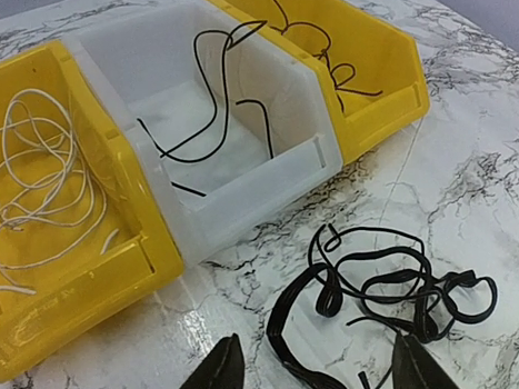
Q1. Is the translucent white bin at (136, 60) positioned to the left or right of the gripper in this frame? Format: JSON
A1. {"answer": "left"}

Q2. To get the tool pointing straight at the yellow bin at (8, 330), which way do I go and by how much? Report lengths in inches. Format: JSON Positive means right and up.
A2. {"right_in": -5.3, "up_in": -1.1}

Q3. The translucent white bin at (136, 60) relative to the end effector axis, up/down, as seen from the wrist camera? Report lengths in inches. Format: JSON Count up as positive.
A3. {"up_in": 1.9}

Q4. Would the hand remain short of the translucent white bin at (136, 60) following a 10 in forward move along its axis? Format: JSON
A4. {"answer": false}

